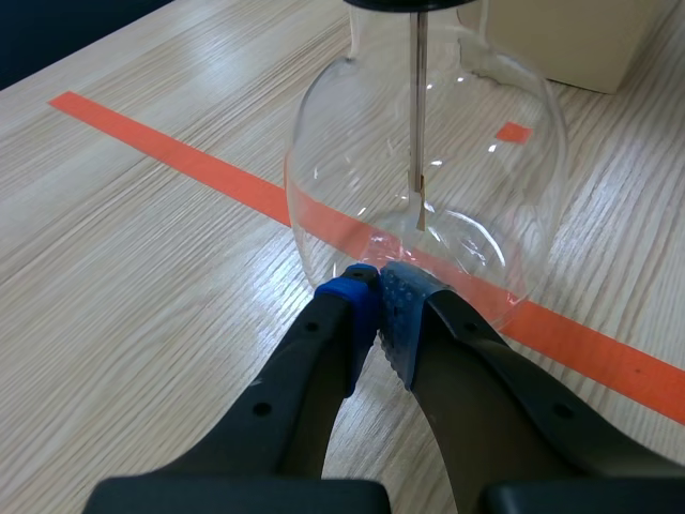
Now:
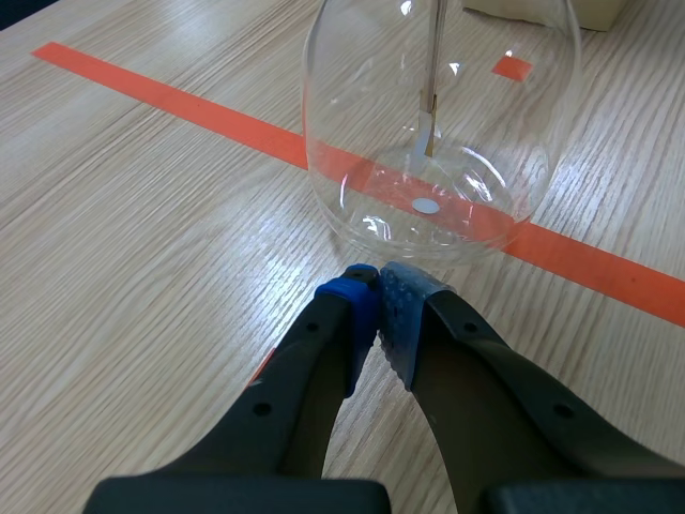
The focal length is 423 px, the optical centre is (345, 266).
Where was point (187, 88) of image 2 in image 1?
[193, 142]
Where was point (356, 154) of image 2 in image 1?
[355, 218]
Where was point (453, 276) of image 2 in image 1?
hidden
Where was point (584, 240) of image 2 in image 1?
[586, 323]
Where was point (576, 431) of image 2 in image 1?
on the gripper
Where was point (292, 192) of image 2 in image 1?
[288, 257]
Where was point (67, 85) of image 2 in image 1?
[79, 135]
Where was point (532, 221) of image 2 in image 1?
[531, 299]
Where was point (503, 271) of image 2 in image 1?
hidden
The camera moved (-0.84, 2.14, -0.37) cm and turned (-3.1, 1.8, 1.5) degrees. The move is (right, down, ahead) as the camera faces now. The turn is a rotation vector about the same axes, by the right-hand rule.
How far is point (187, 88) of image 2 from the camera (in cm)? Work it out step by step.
Match in image 1: (193, 142)
Lens distortion: small
With the camera's turn undone = (193, 142) rotated by (3.1, -1.8, -1.5) degrees = (171, 119)
Disparity in y = 119 − 88 = 31 px
Pixels from centre = 119 − 266 = -147 px
Depth = (focal length × move down − pixels from centre × move ahead) ÷ disparity = (423 × 2.14 − (-147) × (-0.37)) ÷ 31 = (905.22 − 54.39) ÷ 31 = 850.83 ÷ 31 = 27.4 cm
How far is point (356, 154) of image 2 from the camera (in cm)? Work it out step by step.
Match in image 1: (355, 218)
Lens distortion: small
With the camera's turn undone = (355, 218) rotated by (3.1, -1.8, -1.5) degrees = (340, 195)
Disparity in y = 195 − 154 = 41 px
Pixels from centre = 195 − 266 = -71 px
Depth = (focal length × move down − pixels from centre × move ahead) ÷ disparity = (423 × 2.14 − (-71) × (-0.37)) ÷ 41 = (905.22 − 26.27) ÷ 41 = 878.95 ÷ 41 = 21.4 cm
